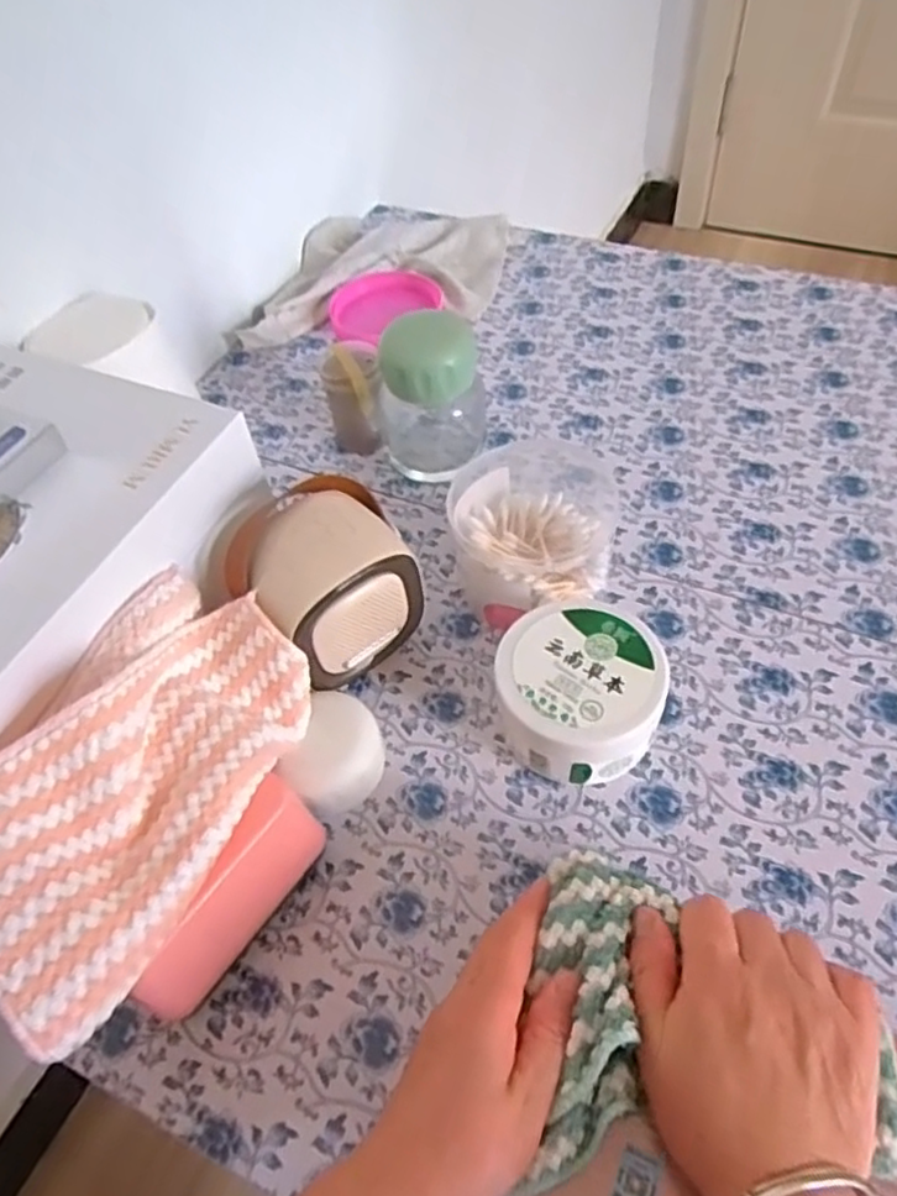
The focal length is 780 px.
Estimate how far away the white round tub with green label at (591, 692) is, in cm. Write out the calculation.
Edges: (581, 601), (581, 785)
True span ≈ 10.3 cm
Apparent span = 785 - 601 = 184 px
Distance from the camera = focal length × true span / apparent span = 780 × 10.3 / 184 = 43.7 cm
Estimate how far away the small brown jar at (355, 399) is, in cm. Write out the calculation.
Edges: (347, 343), (353, 453)
True span ≈ 8.5 cm
Apparent span = √((353 - 347)² + (453 - 343)²) = 110 px
Distance from the camera = focal length × true span / apparent span = 780 × 8.5 / 110 = 60.3 cm
